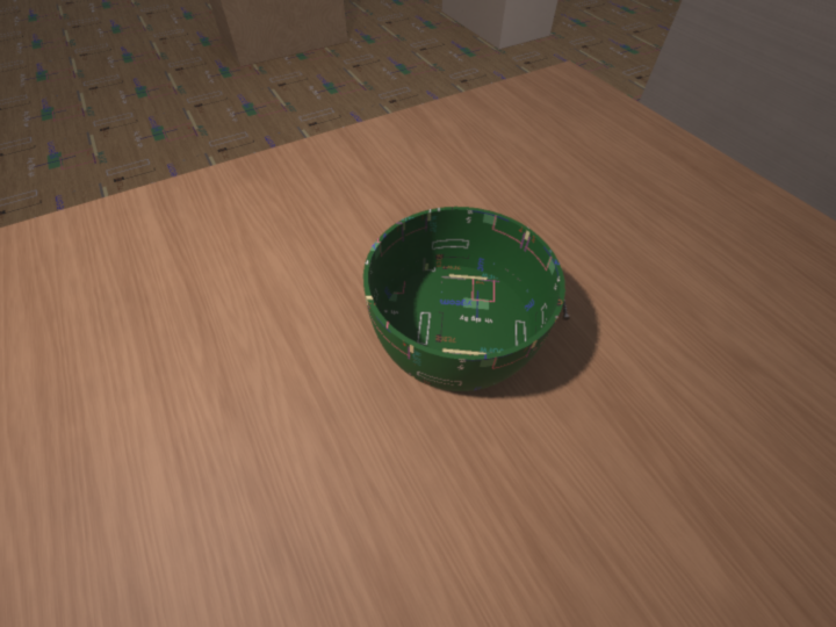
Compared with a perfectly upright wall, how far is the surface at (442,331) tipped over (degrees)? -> 90
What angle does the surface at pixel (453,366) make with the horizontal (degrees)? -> 89
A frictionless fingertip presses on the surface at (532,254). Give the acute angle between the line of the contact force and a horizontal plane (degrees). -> 2
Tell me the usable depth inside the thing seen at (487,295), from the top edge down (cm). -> 5.5
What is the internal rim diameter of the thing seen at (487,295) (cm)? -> 12.8
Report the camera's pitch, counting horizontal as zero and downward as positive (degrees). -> 54
